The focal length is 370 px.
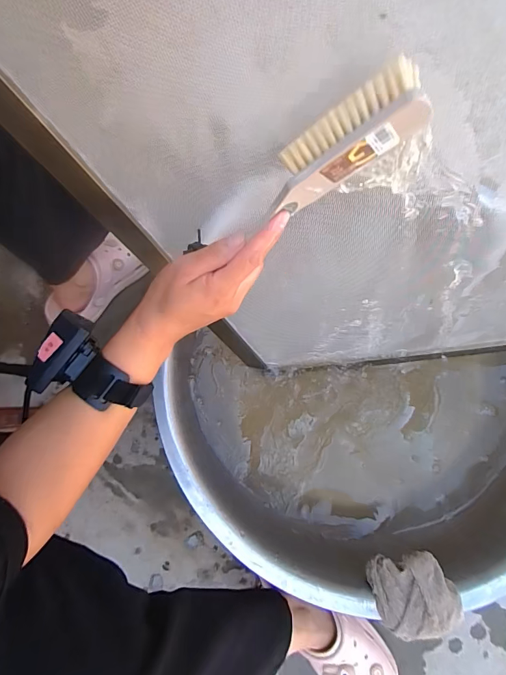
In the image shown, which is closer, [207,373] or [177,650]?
[177,650]

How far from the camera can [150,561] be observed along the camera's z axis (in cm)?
64.5

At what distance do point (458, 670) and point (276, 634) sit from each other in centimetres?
41.1

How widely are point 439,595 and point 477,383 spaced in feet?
1.111

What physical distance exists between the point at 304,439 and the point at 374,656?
0.340 m

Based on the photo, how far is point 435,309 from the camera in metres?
0.483

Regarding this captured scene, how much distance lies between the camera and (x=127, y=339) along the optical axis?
300 millimetres

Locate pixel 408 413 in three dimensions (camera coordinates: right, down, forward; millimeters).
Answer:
(273, 135, 647)

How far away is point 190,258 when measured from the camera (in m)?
0.293

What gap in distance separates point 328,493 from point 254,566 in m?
0.194

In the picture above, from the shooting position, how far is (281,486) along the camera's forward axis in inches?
23.91

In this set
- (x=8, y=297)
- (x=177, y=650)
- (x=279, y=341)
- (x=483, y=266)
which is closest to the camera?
(x=177, y=650)

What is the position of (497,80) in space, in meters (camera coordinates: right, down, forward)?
(0.555, -0.584, 0.833)

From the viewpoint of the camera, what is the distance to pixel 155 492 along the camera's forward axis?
26.26 inches

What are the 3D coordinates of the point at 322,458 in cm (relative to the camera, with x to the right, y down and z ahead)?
(11.8, 20.5, 61.8)

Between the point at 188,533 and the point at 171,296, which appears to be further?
the point at 188,533

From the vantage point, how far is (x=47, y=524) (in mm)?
279

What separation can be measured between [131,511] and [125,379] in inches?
18.73

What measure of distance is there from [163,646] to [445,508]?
0.487 m

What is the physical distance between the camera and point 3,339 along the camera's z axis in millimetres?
739

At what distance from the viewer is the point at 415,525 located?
1.982ft

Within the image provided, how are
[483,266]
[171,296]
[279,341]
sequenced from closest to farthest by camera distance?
[171,296] < [483,266] < [279,341]

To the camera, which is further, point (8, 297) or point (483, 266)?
point (8, 297)
